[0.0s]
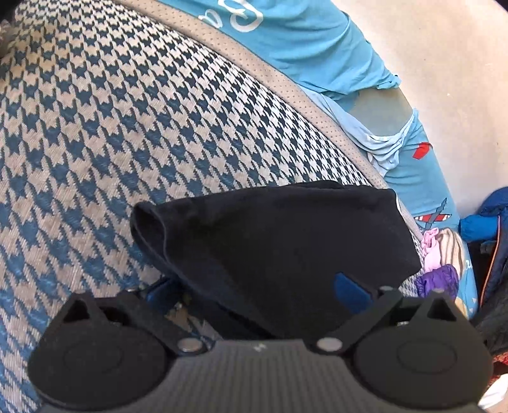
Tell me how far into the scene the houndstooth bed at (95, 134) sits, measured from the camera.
Maybe 13.6 cm.

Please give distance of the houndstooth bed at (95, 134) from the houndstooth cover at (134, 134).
~3.2 cm

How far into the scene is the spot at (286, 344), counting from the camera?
Its depth is about 6.2 cm.

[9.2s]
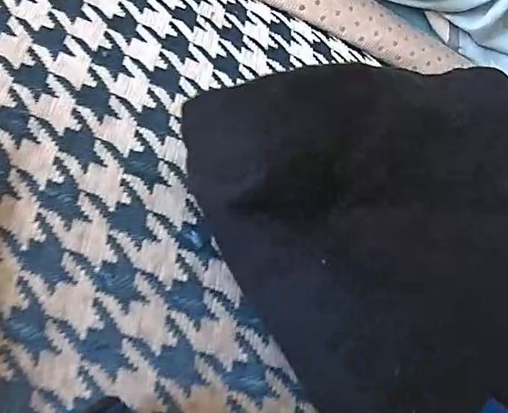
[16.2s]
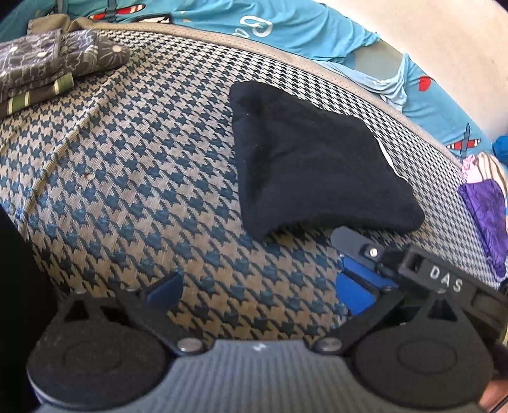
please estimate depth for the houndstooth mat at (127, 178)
Close to 19.2 cm.

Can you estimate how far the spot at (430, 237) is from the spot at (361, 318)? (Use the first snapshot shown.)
78.6 cm

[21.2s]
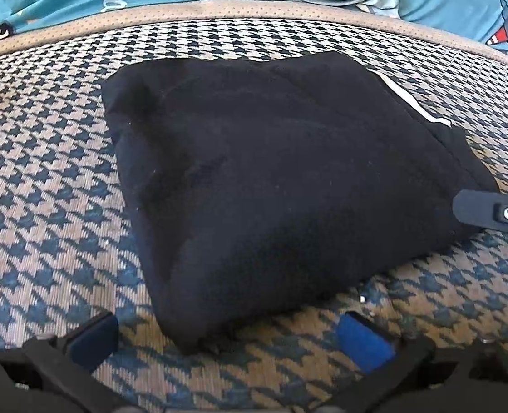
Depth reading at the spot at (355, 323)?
Around 12.9 cm.

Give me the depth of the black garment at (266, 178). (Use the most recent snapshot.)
Roughly 18.7 cm.

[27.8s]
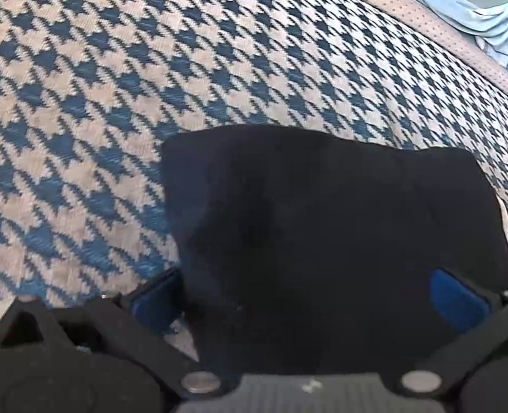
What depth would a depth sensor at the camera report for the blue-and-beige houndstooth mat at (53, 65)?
I'd estimate 16.2 cm.

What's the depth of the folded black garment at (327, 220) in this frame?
The folded black garment at (327, 220) sits about 16.0 cm away.

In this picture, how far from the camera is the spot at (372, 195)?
17.4 cm.

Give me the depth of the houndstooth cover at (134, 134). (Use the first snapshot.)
Looks like 15.7 cm.

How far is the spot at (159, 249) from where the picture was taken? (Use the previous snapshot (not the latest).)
Depth: 15.7 cm.

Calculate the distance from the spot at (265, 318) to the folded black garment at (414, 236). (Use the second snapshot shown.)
The distance is about 6.6 cm.

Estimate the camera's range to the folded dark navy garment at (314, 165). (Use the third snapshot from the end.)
Close to 25.1 cm.

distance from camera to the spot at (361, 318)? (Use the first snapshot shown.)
Looks like 7.2 cm.

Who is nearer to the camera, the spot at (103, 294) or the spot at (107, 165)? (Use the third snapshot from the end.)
The spot at (103, 294), I think.

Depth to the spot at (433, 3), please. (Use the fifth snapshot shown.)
It's 33.8 cm away.

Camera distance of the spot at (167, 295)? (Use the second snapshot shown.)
Its depth is about 18.0 cm.

